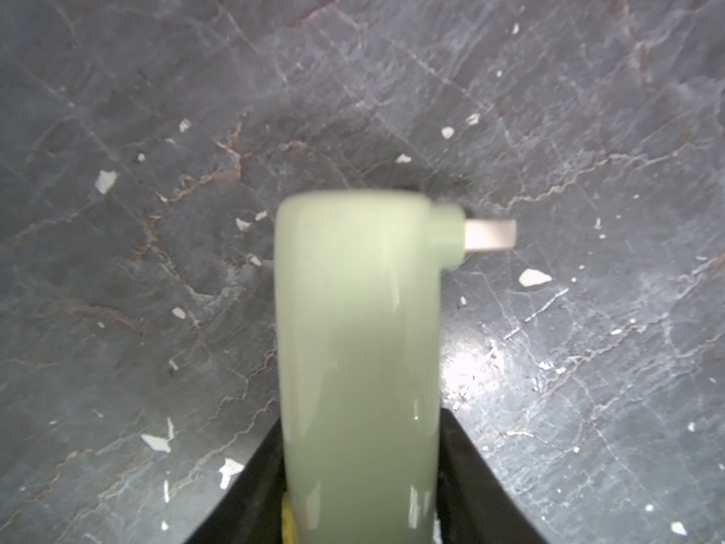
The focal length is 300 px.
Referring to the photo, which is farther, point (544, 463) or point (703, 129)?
point (544, 463)

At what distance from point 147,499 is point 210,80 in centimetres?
11.5

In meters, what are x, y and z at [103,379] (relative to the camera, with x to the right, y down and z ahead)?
(-0.074, 0.028, 0.088)

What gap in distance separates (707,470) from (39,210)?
20.6 cm

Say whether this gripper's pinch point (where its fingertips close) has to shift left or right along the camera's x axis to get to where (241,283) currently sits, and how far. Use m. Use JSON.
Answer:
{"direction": "left", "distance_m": 0.034}

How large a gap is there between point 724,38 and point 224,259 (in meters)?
0.134

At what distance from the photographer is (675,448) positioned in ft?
0.312

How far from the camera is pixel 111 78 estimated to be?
0.072 meters

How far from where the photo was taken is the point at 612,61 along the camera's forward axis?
71mm

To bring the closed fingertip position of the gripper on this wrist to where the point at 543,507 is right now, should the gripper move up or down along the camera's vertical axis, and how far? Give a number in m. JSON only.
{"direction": "down", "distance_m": 0.024}

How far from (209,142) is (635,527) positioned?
0.555 feet

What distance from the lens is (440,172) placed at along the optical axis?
3.04 inches

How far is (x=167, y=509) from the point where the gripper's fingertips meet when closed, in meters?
0.065

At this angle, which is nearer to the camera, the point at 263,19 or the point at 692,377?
the point at 263,19

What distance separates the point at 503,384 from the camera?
0.295 feet

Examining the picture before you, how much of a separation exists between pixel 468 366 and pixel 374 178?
5.6cm

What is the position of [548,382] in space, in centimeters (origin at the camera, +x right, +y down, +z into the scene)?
(5.5, 3.0, 9.0)

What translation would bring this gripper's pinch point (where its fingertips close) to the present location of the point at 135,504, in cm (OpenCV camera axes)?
(-7.1, 2.0, 0.0)

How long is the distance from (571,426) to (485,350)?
3.7cm

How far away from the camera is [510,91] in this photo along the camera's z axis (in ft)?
0.239

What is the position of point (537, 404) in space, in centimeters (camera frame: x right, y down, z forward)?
(5.2, 3.7, 9.1)

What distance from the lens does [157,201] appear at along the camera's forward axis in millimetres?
78

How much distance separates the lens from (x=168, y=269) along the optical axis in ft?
0.269

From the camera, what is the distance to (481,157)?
76 millimetres
